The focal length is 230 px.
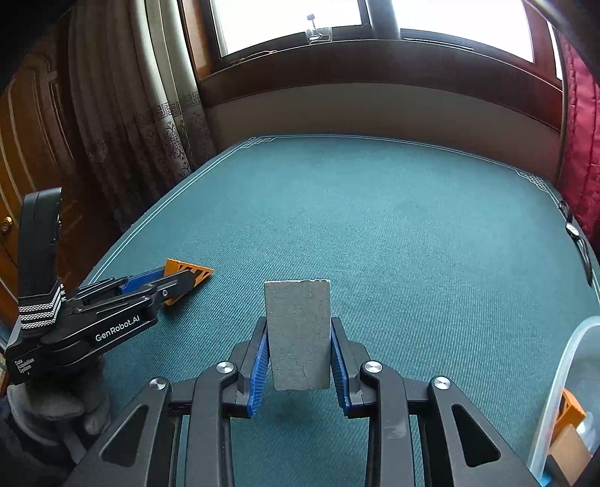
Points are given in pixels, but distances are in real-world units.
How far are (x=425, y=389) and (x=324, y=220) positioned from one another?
0.210 metres

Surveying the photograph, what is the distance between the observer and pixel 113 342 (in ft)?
0.307

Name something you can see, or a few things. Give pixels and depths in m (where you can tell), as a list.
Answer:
- clear plastic bin (562, 393)
- grey block (298, 333): 0.101 m
- orange block (187, 269): 0.187 m

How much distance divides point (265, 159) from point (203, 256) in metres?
0.256

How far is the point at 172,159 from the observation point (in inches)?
25.19

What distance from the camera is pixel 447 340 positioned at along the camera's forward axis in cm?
13.9

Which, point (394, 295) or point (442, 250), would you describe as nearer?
point (394, 295)

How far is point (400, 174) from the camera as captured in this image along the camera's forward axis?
302 millimetres

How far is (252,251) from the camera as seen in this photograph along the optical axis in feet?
0.779

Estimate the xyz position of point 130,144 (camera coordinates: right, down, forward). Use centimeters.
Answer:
(-69.1, -48.0, 64.7)

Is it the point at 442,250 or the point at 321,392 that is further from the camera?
the point at 442,250

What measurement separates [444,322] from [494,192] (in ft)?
0.848

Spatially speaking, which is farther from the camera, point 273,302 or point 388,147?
point 388,147

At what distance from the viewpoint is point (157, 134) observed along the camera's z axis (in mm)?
609

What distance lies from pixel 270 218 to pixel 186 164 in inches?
24.17

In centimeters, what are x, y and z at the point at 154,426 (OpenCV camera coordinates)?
(-4.2, 4.7, 4.3)

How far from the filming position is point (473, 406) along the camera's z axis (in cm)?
4.8

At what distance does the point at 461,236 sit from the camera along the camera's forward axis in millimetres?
203
